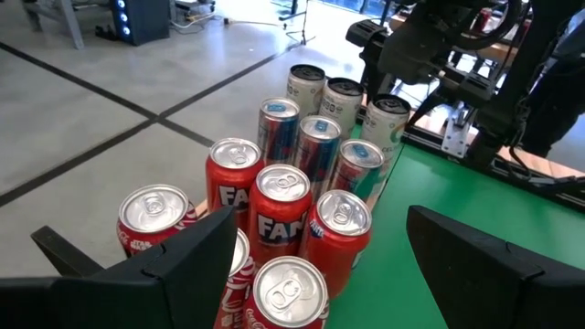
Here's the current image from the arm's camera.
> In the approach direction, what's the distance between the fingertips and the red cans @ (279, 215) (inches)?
6.0 in forward.
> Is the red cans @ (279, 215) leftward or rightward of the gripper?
left
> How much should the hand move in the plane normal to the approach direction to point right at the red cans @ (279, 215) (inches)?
1.0 in left; 3.3 in down.
